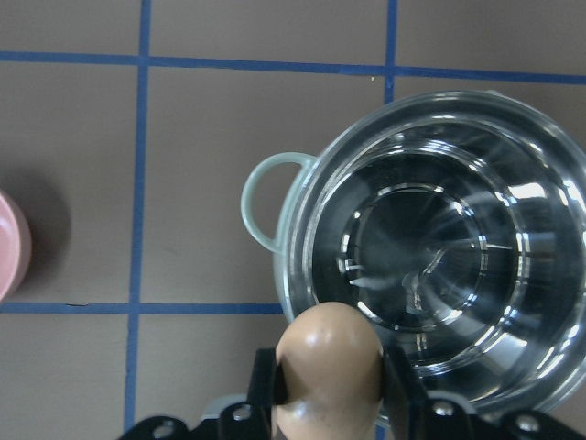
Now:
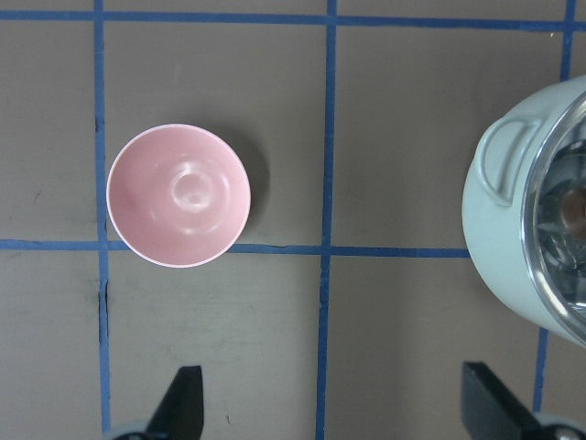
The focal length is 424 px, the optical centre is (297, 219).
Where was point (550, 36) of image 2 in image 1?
[371, 80]
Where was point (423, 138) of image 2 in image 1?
[242, 184]
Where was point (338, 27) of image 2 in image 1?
[150, 67]
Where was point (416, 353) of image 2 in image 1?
hidden
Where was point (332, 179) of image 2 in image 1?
[142, 227]
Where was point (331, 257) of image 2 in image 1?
[140, 315]
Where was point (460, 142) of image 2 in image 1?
[281, 188]
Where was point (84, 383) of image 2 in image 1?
out of view
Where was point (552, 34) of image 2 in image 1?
[373, 78]
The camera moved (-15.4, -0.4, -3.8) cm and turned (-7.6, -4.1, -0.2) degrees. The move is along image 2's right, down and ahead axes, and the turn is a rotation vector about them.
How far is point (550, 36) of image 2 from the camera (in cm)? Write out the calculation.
Match in image 1: (371, 80)
Lens distortion: small
Corrected for the turn = (371, 80) rotated by (7.6, 4.1, 0.2) degrees = (408, 12)
Parallax in x = 408 - 550 = -142 px
Pixels from centre = 408 - 297 = 111 px
Depth = (focal length × move right - pixels from centre × move ahead) / parallax = (424 × (-15.4) - 111 × (-3.8)) / (-142) = (-6529.6 - (-421.8)) / (-142) = -6107.8 / (-142) = 43.0 cm
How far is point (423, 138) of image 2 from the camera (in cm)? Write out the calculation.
Match in image 1: (242, 184)
Lens distortion: small
Corrected for the turn = (242, 184) rotated by (7.6, 4.1, 0.2) degrees = (272, 127)
Parallax in x = 272 - 423 = -151 px
Pixels from centre = 272 - 297 = -25 px
Depth = (focal length × move right - pixels from centre × move ahead) / parallax = (424 × (-15.4) - (-25) × (-3.8)) / (-151) = (-6529.6 - 95) / (-151) = -6624.6 / (-151) = 43.9 cm
